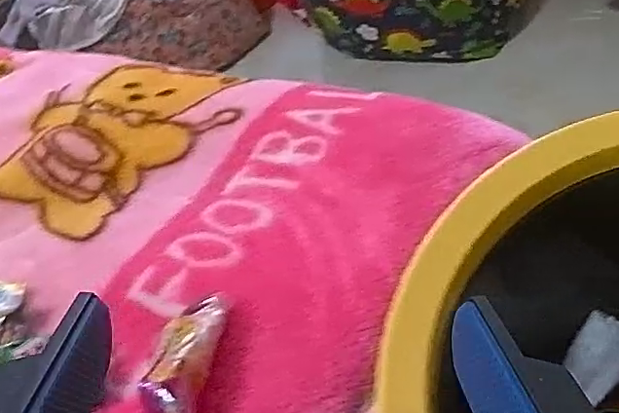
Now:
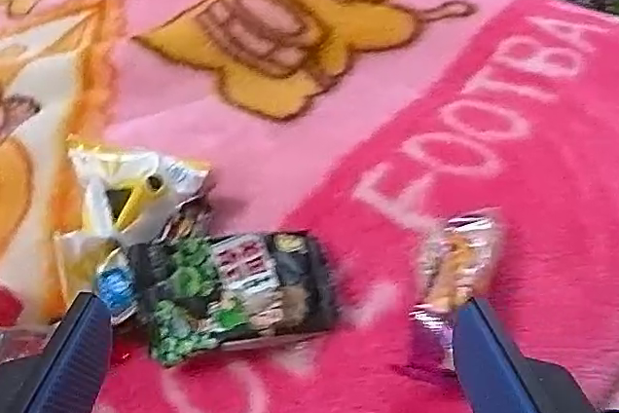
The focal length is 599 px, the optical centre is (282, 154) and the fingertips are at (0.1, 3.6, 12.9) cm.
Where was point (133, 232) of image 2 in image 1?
out of view
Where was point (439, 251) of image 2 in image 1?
[170, 335]
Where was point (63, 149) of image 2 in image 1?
out of view
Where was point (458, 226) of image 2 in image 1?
[192, 312]
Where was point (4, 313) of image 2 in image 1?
out of view
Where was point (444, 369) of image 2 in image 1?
out of view
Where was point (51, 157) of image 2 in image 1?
out of view
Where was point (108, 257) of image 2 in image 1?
out of view
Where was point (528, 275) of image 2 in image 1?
[256, 343]
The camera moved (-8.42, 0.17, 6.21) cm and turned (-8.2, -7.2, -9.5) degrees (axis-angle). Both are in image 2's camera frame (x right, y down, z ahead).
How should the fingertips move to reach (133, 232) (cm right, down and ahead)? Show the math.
Same point in image 1: out of view, so can't triangulate
Depth by eye ≈ 25.8 cm
Right of the camera ≈ -6.6 cm
Down from the camera ≈ 3.5 cm
From the fingertips = (right, down, depth) - fingertips = (-6.6, 3.5, 25.8) - (0.1, 3.6, 12.9) = (-6.7, -0.1, 12.9) cm
Between the fingers? no
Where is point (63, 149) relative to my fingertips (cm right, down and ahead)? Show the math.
Same point in image 1: out of view, so can't triangulate
Depth by eye ≈ 34.3 cm
Right of the camera ≈ -13.2 cm
Down from the camera ≈ -0.3 cm
From the fingertips = (right, down, depth) - fingertips = (-13.2, -0.3, 34.3) - (0.1, 3.6, 12.9) = (-13.3, -3.9, 21.4) cm
Between the fingers? no
